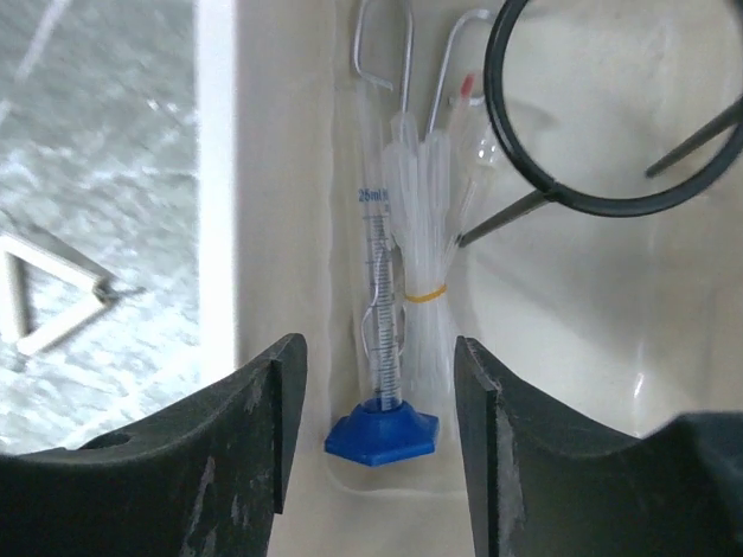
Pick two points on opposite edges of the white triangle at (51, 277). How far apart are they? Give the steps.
Physical span ≈ 6.0 cm
Opposite edges: (47, 234), (57, 340)
Span in pixels = √((57 − 47)² + (340 − 234)²) = 106 px
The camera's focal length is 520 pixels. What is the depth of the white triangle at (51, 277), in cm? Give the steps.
Distance from the camera = focal length × physical span ÷ span in pixels = 520 × 6.0 ÷ 106 = 29.4 cm
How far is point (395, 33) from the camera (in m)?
0.265
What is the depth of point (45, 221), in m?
0.285
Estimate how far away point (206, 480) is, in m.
0.075
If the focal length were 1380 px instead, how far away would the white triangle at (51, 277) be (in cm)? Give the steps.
Distance from the camera = focal length × physical span ÷ span in pixels = 1380 × 6.0 ÷ 106 = 78.1 cm
